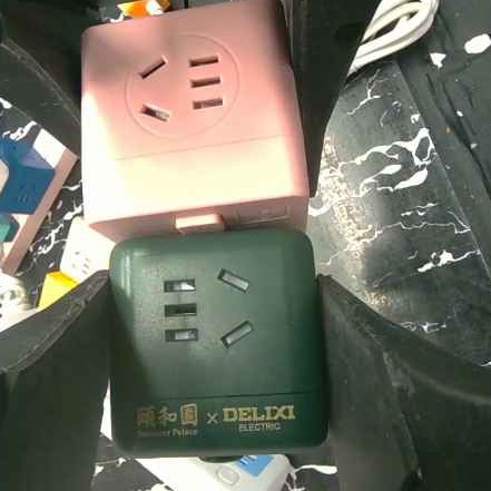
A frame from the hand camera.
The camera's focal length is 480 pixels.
If the wrist camera rolled 180 degrees about its lens axis, on which side of the pink cube near column 190, row 115 would the pink bar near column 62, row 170 appear, right or left? right
Consider two claims. First: the green cube near column 216, row 340 is farther from the lens than the pink bar. Second: the pink bar is farther from the lens than the green cube near column 216, row 340. Which one is wrong, the second claim or the first claim? the first claim
With the camera turned upside down around its lens axis, which side of the green cube near column 216, row 340 would the pink bar be on, right or left? right
If they were exactly equal in size, which would fill less of the frame: the pink bar or the green cube near column 216, row 340? the pink bar
